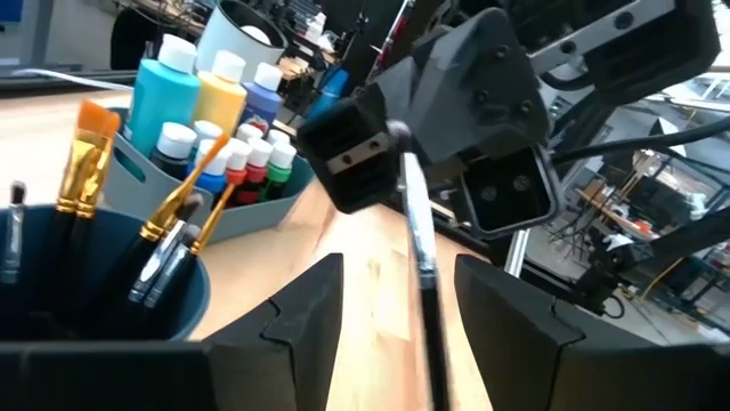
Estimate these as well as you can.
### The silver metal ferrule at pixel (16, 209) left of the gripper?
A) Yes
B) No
A) Yes

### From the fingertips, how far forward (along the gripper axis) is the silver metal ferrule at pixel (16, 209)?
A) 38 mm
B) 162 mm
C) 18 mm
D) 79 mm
A) 38 mm

